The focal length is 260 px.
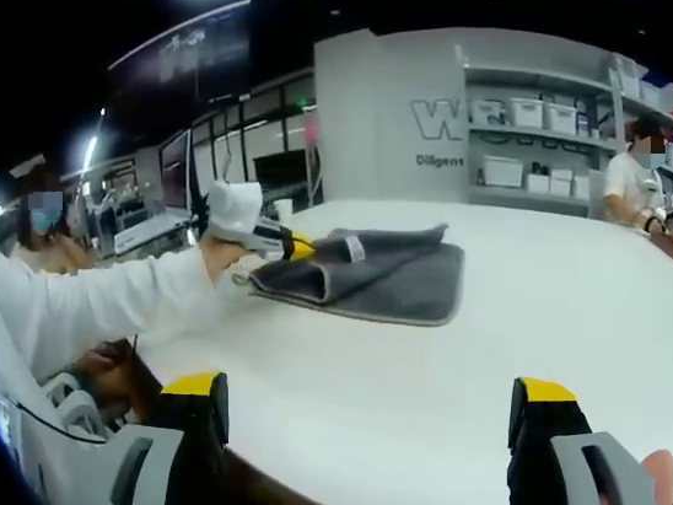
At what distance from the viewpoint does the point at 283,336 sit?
13.66 inches

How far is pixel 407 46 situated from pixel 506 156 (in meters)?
1.675

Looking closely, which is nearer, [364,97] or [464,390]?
[464,390]

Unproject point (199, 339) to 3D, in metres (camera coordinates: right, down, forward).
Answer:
(-0.214, 0.131, 0.346)

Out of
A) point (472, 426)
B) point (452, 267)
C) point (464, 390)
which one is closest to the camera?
point (472, 426)

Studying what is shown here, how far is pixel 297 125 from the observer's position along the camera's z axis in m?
3.601

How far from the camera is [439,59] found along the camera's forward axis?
82.83 inches

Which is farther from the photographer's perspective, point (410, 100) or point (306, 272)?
point (410, 100)

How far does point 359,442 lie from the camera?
0.600ft

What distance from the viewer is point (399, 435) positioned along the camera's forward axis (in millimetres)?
184

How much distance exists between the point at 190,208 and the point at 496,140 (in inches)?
108.11

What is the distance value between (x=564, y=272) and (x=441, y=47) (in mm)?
2902

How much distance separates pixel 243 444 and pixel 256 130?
4610 millimetres

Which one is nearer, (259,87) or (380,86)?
(380,86)

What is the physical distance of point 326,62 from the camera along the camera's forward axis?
2.503m

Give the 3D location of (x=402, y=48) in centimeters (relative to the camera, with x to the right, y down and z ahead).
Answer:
(67.2, -233.3, 221.4)

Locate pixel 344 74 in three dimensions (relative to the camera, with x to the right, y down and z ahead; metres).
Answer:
(0.042, -2.072, 2.511)

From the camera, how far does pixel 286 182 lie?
322.0cm

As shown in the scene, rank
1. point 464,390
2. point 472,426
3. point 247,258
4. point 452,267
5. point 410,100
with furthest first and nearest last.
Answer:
point 410,100 → point 247,258 → point 452,267 → point 464,390 → point 472,426

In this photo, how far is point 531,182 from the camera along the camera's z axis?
6.070 feet

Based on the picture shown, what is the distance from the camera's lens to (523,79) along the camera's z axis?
4.996 feet

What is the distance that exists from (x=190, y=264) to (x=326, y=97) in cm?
299.4

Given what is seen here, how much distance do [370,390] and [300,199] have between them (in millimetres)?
2997
